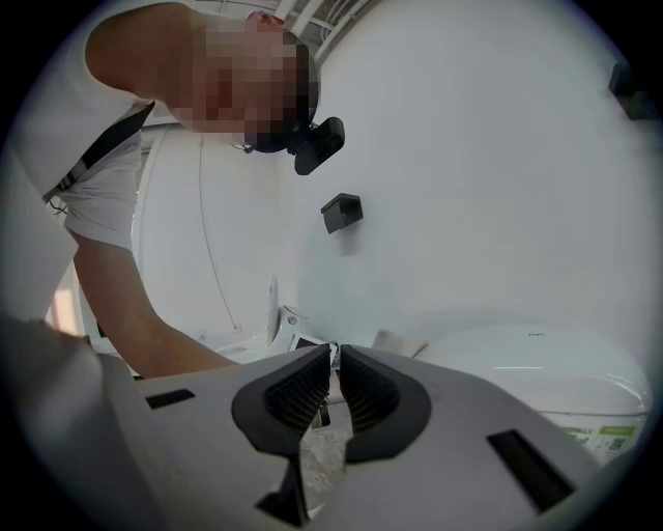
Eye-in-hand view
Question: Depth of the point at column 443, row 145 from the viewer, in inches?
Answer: Roughly 14.2 in from the viewpoint.

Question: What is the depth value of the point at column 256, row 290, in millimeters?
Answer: About 1638 mm from the camera.

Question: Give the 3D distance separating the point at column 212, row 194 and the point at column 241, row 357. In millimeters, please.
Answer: Close to 1732 mm.

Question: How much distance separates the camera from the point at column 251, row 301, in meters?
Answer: Looks like 1.600 m.

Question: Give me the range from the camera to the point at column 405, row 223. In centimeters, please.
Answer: About 52.6 cm.

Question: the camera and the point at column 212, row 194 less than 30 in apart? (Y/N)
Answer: N

